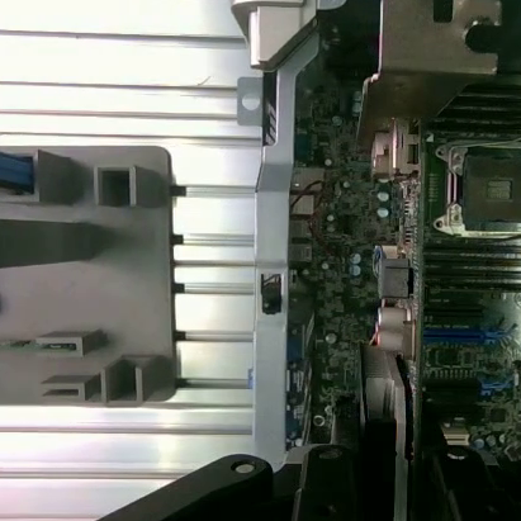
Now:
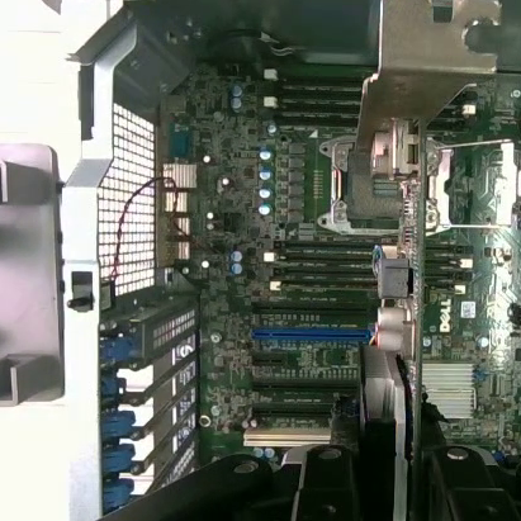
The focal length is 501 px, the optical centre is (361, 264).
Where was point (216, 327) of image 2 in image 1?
[331, 328]
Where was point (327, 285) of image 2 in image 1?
[441, 287]
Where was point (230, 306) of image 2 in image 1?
[345, 307]
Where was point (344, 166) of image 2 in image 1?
[459, 170]
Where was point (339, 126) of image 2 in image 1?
[453, 130]
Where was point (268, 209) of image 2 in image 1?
[386, 212]
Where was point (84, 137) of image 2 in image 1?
[265, 142]
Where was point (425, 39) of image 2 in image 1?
moved
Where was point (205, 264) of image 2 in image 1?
[325, 266]
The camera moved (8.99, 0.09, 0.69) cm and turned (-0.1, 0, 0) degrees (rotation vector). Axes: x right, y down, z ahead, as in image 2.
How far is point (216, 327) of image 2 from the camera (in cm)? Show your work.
Same point in image 1: (331, 328)
Lens distortion: small
Without the rotation = (331, 328) rotated by (0.1, 0, 0) degrees = (331, 327)
Disparity in x = 331 - 216 = 115 px
Pixels from centre = 331 - 361 = -30 px
Depth = (focal length · move right - pixels from centre · move ahead) / disparity = (501 · 8.99 - (-30) · 0.69) / 115 = (4503.99 - (-20.7)) / 115 = 4524.69 / 115 = 39.3 cm
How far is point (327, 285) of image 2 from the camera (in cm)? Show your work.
Same point in image 1: (441, 287)
Lens distortion: small
Without the rotation = (441, 287) rotated by (0.1, 0, 0) degrees = (441, 286)
Disparity in x = 441 - 327 = 114 px
Pixels from centre = 441 - 361 = 80 px
Depth = (focal length · move right - pixels from centre · move ahead) / disparity = (501 · 8.99 - 80 · 0.69) / 114 = (4503.99 - 55.2) / 114 = 4448.79 / 114 = 39.0 cm
